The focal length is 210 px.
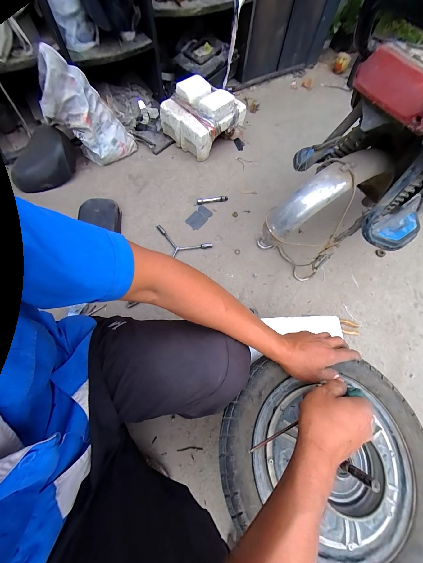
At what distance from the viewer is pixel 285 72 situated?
5.604 ft

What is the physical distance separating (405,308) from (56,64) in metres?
1.49

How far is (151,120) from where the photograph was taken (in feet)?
3.76

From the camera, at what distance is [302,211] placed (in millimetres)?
522

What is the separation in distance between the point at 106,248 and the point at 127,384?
9.51 inches

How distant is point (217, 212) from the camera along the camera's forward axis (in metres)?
0.95

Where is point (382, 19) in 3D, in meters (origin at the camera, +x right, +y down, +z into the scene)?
(0.229, -0.352, 0.285)

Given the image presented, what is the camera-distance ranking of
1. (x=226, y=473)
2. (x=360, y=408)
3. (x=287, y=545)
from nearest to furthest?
(x=287, y=545) < (x=360, y=408) < (x=226, y=473)

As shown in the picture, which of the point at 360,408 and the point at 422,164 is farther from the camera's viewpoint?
the point at 422,164

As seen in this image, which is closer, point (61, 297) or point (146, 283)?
point (61, 297)

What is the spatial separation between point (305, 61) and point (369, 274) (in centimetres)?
185.8

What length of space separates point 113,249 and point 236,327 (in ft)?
0.68

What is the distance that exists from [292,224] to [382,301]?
578 millimetres

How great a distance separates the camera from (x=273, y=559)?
0.20 metres

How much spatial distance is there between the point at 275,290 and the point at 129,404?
61.7cm

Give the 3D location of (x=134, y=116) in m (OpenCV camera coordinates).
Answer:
(-0.398, -0.859, 1.099)

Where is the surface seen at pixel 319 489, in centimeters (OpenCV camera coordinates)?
(11.3, 21.8, 22.2)

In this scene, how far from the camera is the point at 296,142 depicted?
47.57 inches

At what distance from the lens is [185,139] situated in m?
1.04

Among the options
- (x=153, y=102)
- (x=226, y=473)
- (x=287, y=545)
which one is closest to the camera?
(x=287, y=545)

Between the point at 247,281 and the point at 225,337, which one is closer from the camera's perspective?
the point at 225,337

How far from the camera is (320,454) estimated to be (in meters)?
0.24

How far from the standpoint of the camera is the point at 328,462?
0.24m
